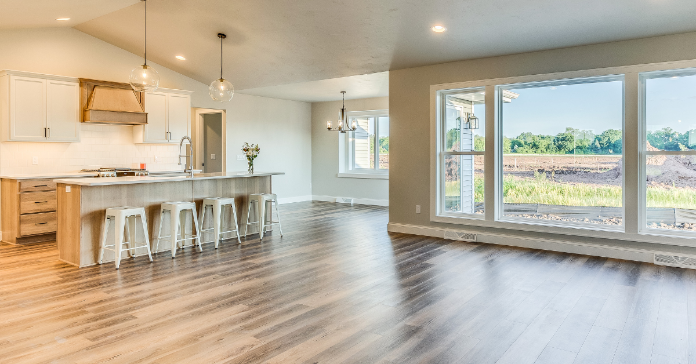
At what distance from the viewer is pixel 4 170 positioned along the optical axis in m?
6.14

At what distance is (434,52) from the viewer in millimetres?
5664

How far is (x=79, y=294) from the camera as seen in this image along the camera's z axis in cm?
366

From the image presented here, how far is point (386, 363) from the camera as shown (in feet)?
7.94

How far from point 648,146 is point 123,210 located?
5.55m

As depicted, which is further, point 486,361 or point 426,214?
point 426,214

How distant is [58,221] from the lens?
4.88 metres

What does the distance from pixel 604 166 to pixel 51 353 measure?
542 cm

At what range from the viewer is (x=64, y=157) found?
6.70 m

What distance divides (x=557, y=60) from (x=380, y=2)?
7.42ft

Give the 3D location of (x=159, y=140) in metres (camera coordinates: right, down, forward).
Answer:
(-3.17, -0.70, 7.60)

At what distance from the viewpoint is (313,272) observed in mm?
4363

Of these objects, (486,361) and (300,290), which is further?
(300,290)

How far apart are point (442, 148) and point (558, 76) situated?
1.72 meters

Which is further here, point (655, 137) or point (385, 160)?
point (385, 160)

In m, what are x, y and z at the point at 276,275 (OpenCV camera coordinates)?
(-0.68, 0.88, 4.26)

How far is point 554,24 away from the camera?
4504 mm

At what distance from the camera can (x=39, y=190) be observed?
19.6 feet

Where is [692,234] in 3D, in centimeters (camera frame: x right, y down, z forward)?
(353, 54, 462)

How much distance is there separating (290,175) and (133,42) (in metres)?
4.80

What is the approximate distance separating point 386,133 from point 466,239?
4.90 meters

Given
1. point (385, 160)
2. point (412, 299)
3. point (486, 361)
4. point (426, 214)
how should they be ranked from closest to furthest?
point (486, 361) < point (412, 299) < point (426, 214) < point (385, 160)

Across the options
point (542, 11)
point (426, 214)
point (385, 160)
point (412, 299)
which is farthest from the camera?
point (385, 160)
